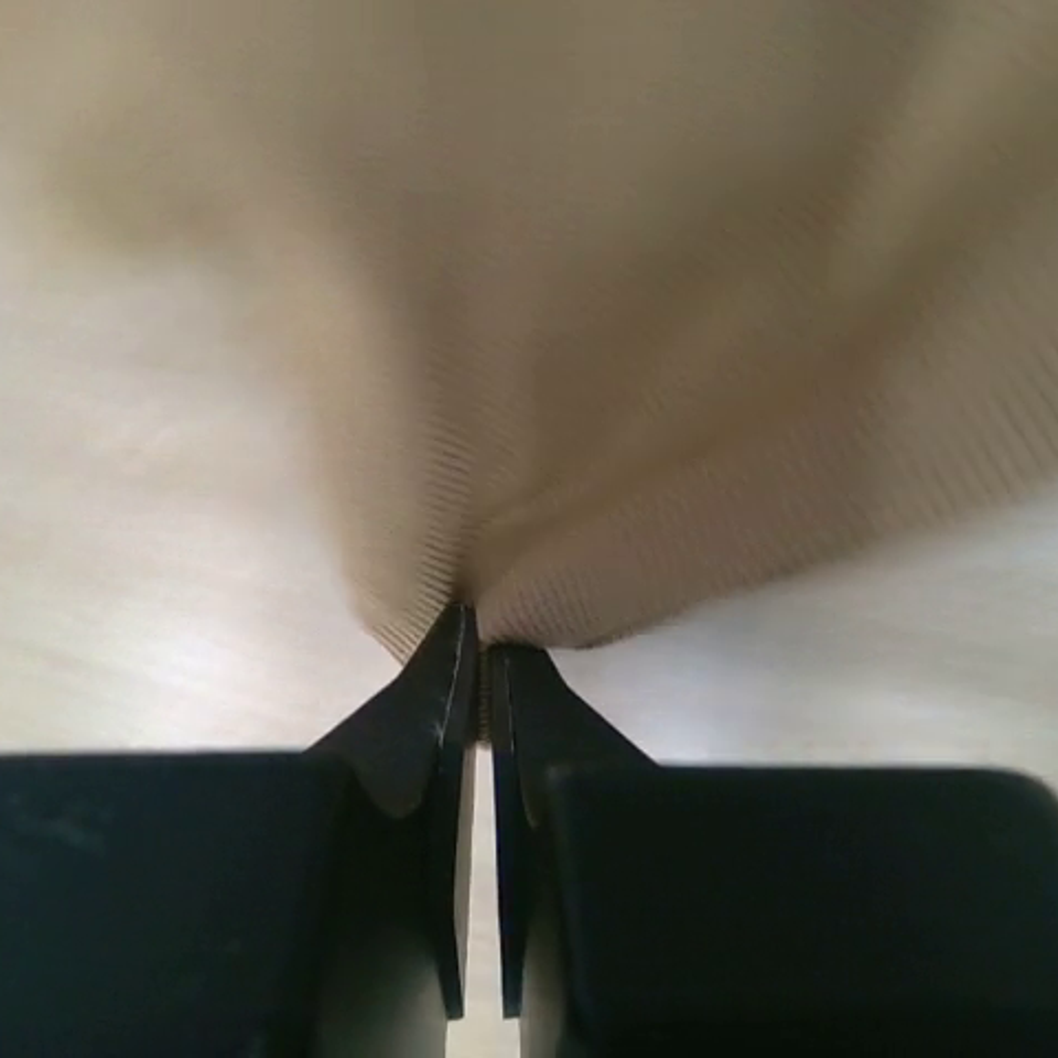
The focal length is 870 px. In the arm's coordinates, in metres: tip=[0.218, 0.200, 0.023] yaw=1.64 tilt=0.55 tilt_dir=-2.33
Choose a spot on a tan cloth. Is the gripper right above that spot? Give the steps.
Tan cloth: pixel (668, 303)
Going straight down, the gripper lands at: (508, 599)
Offset right in the image ≈ 0.026 m
Offset up in the image ≈ 0.057 m
Image right, in the arm's axes = (cos(yaw), sin(yaw)) = (cos(1.64), sin(1.64)) = (-0.069, 0.998)
Image up, in the arm's axes = (-sin(yaw), cos(yaw)) = (-0.998, -0.069)
Move = offset right · image right + offset up · image up = 0.026 · (-0.069, 0.998) + 0.057 · (-0.998, -0.069) = (-0.059, 0.022) m
Target = tip + move = (0.218, 0.200) + (-0.059, 0.022) = (0.159, 0.222) m
Length of the move = √((-0.059)² + 0.022²) = 0.063 m
Lined up (within 0.02 m)? 0.063 ≥ 0.02, so no
